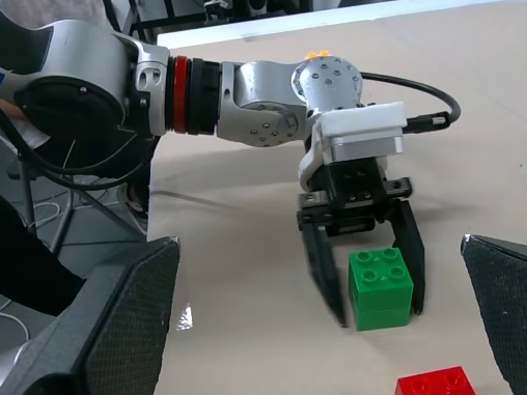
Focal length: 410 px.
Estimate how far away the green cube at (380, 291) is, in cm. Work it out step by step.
Actual size ≈ 4.4 cm
Endpoints: (376, 251), (385, 327)
Apparent size = sqrt((385 - 376)^2 + (327 - 251)^2) = 77 px
Distance = focal length * actual size / apparent size = 410 * 4.4 / 77 = 23.4 cm
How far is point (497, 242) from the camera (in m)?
0.088
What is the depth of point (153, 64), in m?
0.284
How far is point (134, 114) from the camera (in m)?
0.293
